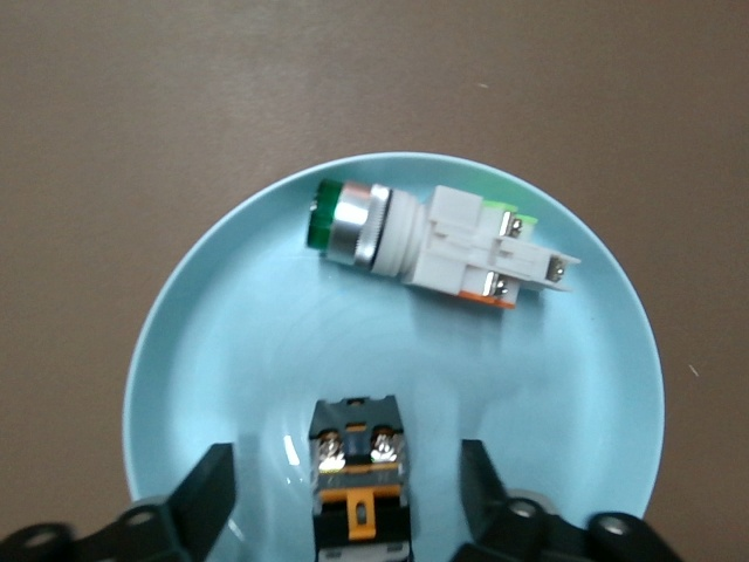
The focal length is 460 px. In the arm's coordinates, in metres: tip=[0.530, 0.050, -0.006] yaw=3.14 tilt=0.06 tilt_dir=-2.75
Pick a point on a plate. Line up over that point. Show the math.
Plate: at (261, 328)
Going straight down, the gripper lands at: (350, 457)
Gap right in the picture ≈ -0.031 m
Gap up in the picture ≈ 0.047 m
Picture right, in the arm's axes = (cos(yaw), sin(yaw)) = (cos(3.14), sin(3.14)) = (-1.000, 0.002)
Picture up, in the arm's axes = (-sin(yaw), cos(yaw)) = (-0.002, -1.000)
Move = gap right * picture right + gap up * picture up = -0.031 * (-1.000, 0.002) + 0.047 * (-0.002, -1.000) = (0.031, -0.047) m
New position = tip + move = (0.530, 0.050) + (0.031, -0.047) = (0.561, 0.003) m
Distance to move = sqrt(0.031^2 + (-0.047)^2) = 0.056 m
Lined up before moving (within 0.02 m)? 0.056 >= 0.02, so no
